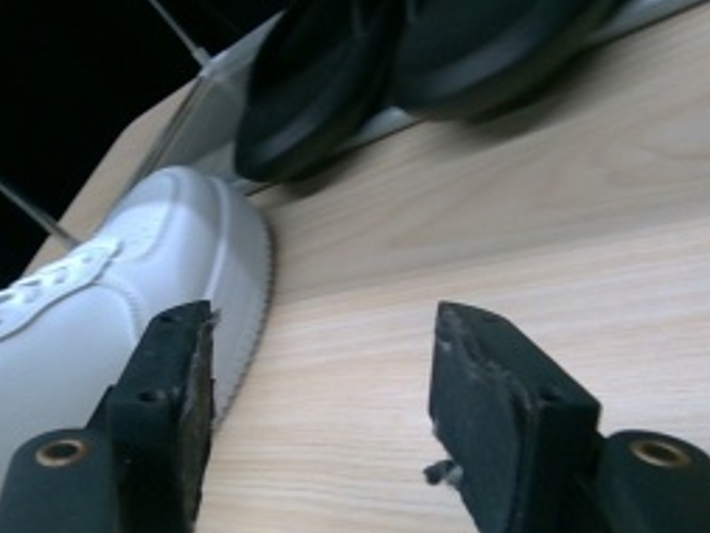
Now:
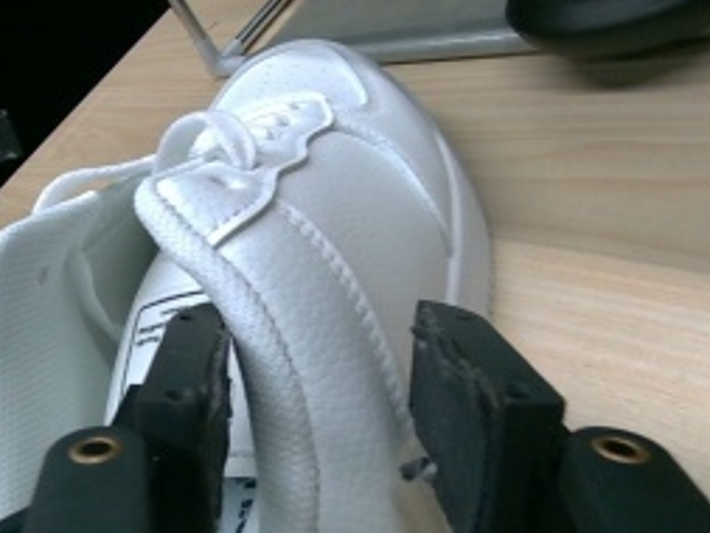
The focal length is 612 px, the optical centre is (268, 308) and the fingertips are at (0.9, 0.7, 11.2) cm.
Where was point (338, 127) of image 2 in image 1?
[98, 282]
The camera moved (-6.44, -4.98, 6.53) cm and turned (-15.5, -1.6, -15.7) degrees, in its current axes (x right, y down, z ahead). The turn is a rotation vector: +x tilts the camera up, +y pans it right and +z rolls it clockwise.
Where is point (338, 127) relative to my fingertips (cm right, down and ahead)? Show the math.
In image 1: (98, 282)
Lens distortion: small
Without the rotation = (98, 282) rotated by (15.5, 1.6, 15.7) degrees = (144, 66)
Disparity in x = 144 - 338 = -194 px
Pixels from centre = 144 - 268 = -124 px
Depth = (focal length · move right - pixels from centre · move ahead) / disparity = (612 · (-6.44) - (-124) · 6.53) / (-194) = (-3941.28 - (-809.72)) / (-194) = -3131.56 / (-194) = 16.1 cm
Right of the camera = (x - centre x) · depth / focal length = (338 - 268) · 16.1 / 612 = 1.8 cm
Down from the camera = (y - centre y) · depth / focal length = (127 - 308) · 16.1 / 612 = -4.8 cm
From the fingertips = (right, down, depth) - fingertips = (1.8, -4.8, 16.1) - (0.9, 0.7, 11.2) = (0.9, -5.5, 4.9) cm
Would closing now pinch that exact spot? no
